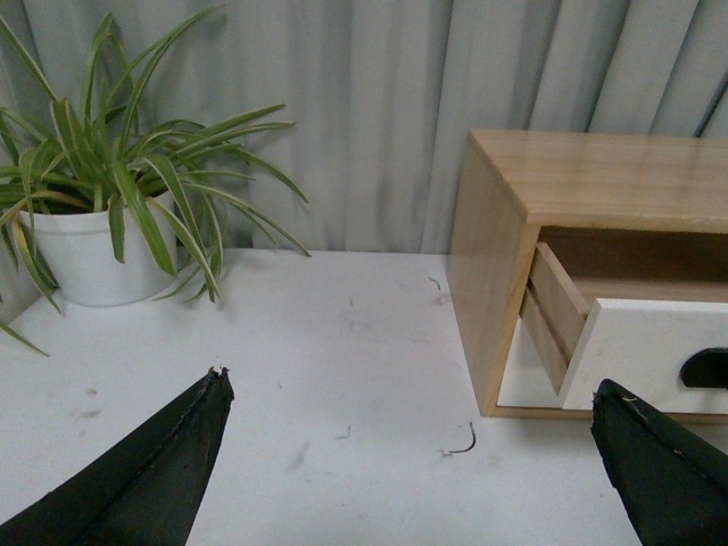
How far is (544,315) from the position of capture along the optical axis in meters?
0.33

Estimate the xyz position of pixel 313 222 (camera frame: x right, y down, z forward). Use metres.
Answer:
(-0.075, -0.086, 0.682)

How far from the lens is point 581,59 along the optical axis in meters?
0.55

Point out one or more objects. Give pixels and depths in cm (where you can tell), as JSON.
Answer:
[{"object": "cabinet", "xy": [489, 250]}, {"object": "white pot", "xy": [97, 267], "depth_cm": 52.1}]

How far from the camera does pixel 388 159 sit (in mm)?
618

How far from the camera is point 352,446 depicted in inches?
15.71

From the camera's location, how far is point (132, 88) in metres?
0.56

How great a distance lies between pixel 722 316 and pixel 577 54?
0.42m

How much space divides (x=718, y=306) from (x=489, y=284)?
0.619 feet

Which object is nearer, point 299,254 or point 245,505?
point 245,505

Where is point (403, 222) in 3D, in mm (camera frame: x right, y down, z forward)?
(59, -85, 677)

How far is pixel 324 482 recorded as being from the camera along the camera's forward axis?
36.7cm

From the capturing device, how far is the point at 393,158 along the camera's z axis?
2.024ft

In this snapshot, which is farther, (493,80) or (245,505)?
(493,80)

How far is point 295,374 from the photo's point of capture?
47.6cm

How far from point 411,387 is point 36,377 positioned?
381 millimetres

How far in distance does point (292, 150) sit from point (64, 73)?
289mm

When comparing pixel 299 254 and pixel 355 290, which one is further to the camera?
pixel 299 254
